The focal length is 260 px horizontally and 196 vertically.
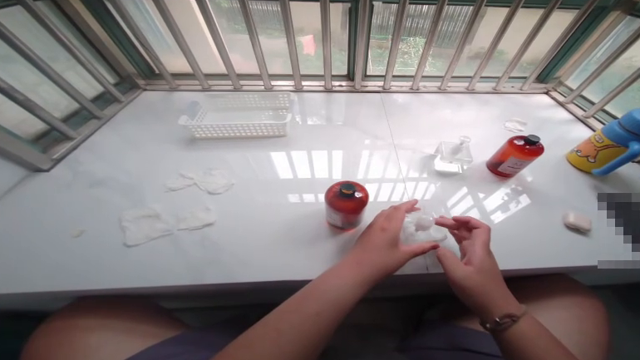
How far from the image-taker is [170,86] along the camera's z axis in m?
0.841

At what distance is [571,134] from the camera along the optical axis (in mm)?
676

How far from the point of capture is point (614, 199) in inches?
18.73

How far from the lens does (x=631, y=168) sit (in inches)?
22.02

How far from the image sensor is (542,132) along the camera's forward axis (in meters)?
0.735

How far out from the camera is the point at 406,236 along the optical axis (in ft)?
1.646

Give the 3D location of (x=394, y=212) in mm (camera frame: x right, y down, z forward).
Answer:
(123, 67, 437)

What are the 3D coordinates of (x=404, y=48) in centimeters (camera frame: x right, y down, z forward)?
(129.9, -265.9, 338.2)

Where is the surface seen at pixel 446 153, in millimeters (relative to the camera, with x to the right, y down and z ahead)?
(285, -73, 550)

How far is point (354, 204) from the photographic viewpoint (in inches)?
17.55

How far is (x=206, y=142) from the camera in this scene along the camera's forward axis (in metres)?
0.711

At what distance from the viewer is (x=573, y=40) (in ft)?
1.918
